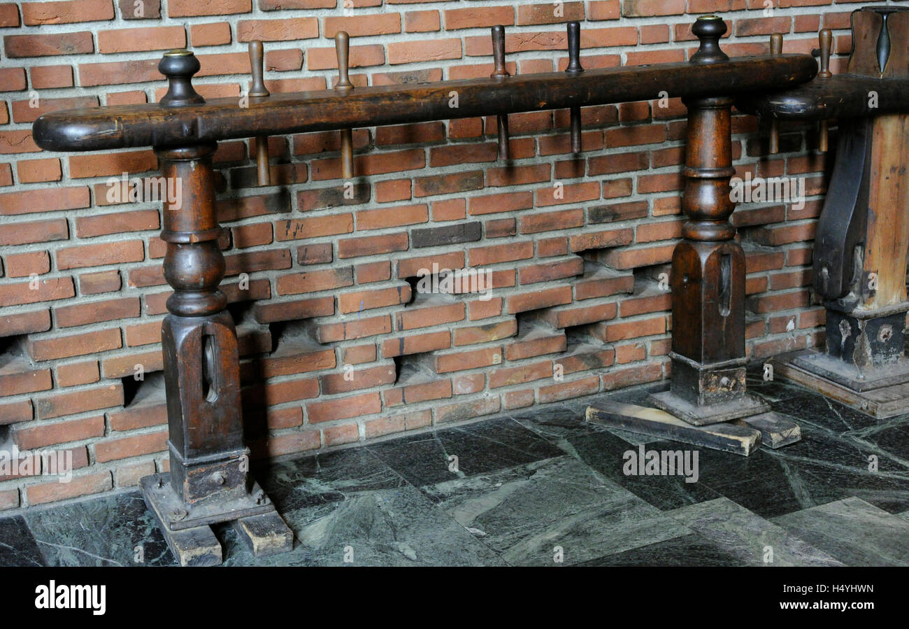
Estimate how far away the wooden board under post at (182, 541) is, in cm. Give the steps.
Endpoints: (146, 497), (221, 563)
Real size ≈ 23.3 cm
Size in pixels = √((221 − 146)² + (563 − 497)²) = 100 px
Focal length ≈ 1050 px
Depth = focal length × real size ÷ size in pixels = 1050 × 23.3 ÷ 100 = 244.7 cm
